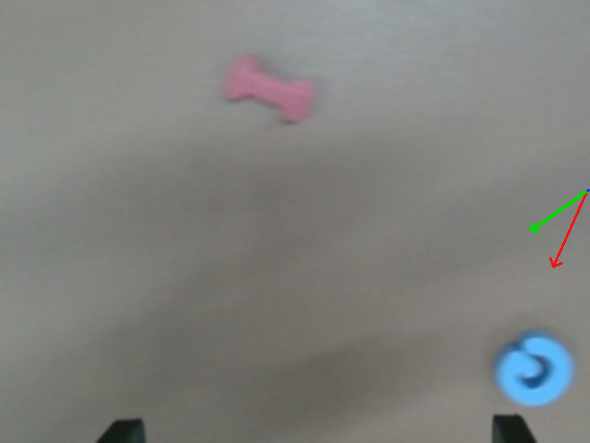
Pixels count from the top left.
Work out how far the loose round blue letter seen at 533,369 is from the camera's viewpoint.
9.9 in.
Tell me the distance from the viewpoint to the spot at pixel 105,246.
10.0 in.
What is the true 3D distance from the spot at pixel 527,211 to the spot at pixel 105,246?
7.0 in.
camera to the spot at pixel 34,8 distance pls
9.3 in.
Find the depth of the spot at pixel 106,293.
10.2 in.
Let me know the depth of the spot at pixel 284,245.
9.9 in.
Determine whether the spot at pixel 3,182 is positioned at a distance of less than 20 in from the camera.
Yes.
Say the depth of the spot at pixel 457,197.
9.6 in.
